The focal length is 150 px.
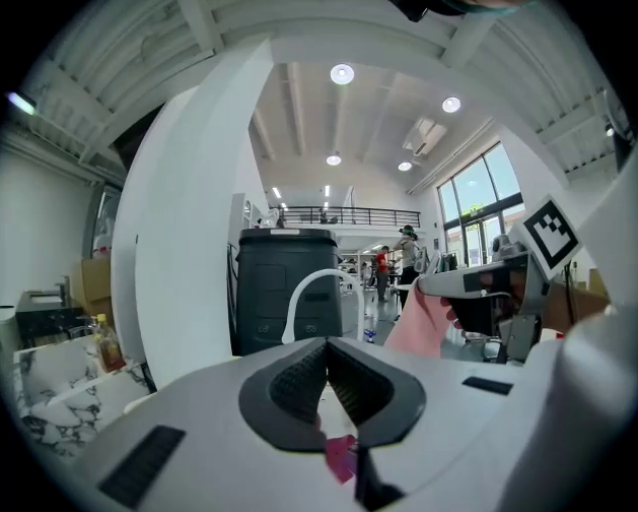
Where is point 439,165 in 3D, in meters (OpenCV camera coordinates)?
(4.079, -3.127, 3.947)

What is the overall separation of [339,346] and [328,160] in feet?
19.295

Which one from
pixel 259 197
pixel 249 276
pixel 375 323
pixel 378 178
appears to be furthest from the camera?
pixel 378 178

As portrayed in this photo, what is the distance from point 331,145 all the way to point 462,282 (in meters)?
6.357

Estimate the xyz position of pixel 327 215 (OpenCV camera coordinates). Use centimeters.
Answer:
(32.3, -161.3, 603.7)

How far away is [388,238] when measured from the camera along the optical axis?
18.667 ft

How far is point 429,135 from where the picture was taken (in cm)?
354.1

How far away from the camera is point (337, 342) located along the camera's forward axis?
3.68 inches

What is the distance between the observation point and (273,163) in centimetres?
550.8

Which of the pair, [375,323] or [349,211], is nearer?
[375,323]

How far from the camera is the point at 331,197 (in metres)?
5.930

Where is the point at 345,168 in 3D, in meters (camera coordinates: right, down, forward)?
(1.027, -3.480, 5.543)

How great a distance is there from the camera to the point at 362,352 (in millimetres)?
77

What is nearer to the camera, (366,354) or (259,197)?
(366,354)

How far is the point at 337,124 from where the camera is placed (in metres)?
3.967

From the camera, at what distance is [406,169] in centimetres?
490.1

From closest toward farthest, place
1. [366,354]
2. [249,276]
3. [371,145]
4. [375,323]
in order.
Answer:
[366,354], [249,276], [375,323], [371,145]

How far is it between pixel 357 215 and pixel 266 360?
20.325ft

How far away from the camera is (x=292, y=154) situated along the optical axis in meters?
5.435

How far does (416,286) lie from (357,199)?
6176 mm

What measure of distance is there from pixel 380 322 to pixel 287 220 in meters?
5.057

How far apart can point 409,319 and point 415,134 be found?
19.526ft
